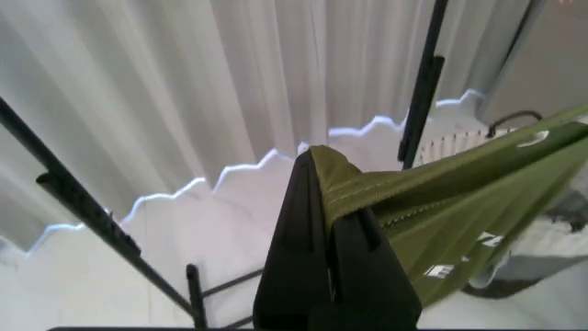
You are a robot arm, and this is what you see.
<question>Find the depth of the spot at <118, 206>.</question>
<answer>1.30 metres</answer>
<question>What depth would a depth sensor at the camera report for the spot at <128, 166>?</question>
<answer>1.25 metres</answer>
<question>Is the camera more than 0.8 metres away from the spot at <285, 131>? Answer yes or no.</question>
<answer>yes</answer>
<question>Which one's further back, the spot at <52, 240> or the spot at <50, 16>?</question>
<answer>the spot at <52, 240></answer>
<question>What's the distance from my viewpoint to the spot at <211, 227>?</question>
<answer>1.26 metres</answer>
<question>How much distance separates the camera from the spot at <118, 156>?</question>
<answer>1.21 metres</answer>
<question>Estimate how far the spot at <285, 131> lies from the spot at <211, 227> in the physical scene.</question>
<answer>0.53 metres</answer>
